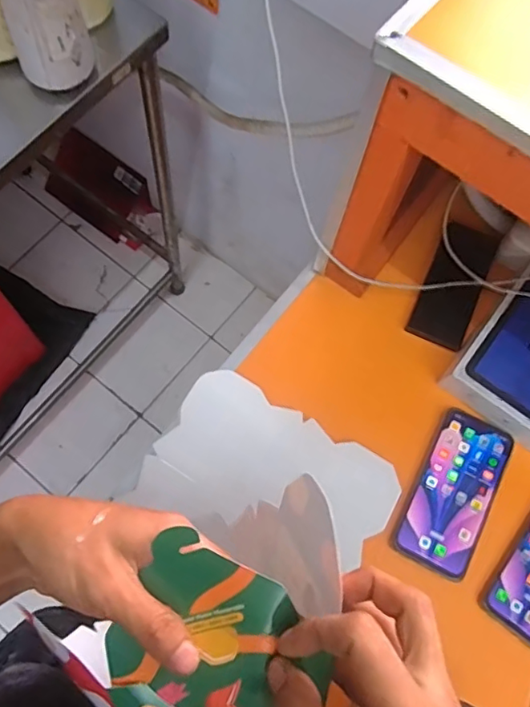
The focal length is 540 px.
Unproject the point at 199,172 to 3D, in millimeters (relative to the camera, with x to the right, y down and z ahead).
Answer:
(-172, -463, 1388)

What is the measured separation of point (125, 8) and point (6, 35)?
0.394m

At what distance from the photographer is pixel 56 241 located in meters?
1.712

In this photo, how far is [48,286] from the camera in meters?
1.656

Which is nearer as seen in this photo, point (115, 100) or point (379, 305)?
point (379, 305)

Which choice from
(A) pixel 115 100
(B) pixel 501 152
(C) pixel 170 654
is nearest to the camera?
(C) pixel 170 654

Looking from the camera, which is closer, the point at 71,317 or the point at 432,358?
the point at 432,358

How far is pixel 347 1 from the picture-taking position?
0.623m

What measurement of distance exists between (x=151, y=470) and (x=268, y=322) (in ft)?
0.724

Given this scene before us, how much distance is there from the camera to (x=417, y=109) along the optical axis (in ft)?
1.355

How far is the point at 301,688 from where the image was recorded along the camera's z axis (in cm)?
24.2

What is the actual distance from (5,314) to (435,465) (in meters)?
0.980

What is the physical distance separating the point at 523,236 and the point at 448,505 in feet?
1.075

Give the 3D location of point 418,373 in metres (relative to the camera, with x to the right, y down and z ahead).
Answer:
(0.176, 0.024, 0.638)

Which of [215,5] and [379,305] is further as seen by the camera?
[215,5]

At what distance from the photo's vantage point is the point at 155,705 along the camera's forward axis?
0.837 ft

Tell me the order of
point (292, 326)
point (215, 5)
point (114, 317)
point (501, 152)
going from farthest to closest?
1. point (114, 317)
2. point (215, 5)
3. point (292, 326)
4. point (501, 152)

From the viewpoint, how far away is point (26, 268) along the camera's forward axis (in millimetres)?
1676

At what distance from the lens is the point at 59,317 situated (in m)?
1.645

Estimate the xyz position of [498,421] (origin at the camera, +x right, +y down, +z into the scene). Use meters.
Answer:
(0.254, 0.075, 0.609)

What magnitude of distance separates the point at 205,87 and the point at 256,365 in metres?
0.704

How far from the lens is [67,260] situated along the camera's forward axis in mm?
1692

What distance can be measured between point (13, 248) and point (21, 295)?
17.0cm
